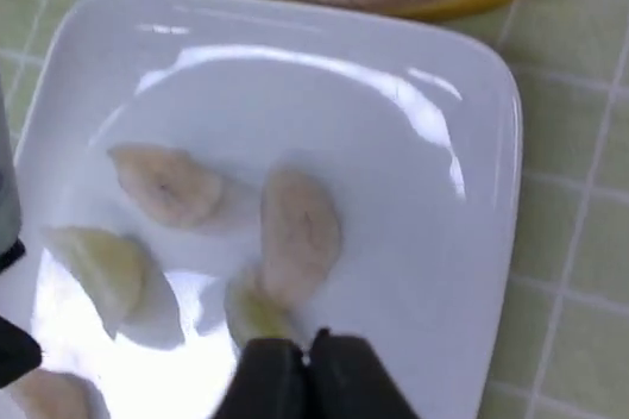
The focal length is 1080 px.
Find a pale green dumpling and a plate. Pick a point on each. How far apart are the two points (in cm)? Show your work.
Pale green dumpling: pixel (106, 257), depth: about 46.7 cm
Plate: pixel (253, 81), depth: about 47.5 cm
Gap in the image plane: about 10.0 cm
Depth gap = 47.5 - 46.7 = 0.8 cm
Distance = sqrt(gap in the image plane^2 + depth gap^2) = sqrt(10.0^2 + 0.8^2) = 10.0 cm
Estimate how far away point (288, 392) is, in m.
0.10
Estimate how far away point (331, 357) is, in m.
0.11
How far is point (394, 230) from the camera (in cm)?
43.2
